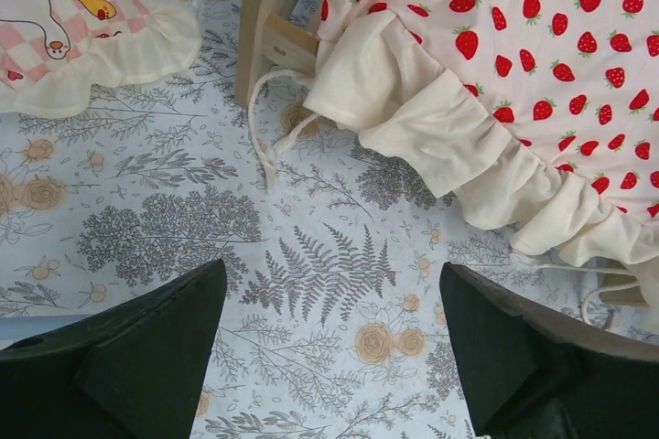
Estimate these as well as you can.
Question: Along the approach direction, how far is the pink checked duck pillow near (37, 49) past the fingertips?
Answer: about 0.206 m

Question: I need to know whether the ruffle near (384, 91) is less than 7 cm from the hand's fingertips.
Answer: no

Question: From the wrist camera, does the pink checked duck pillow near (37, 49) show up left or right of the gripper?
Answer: left

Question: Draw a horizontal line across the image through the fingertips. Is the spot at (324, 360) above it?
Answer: no

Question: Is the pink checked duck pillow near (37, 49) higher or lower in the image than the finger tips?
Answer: higher

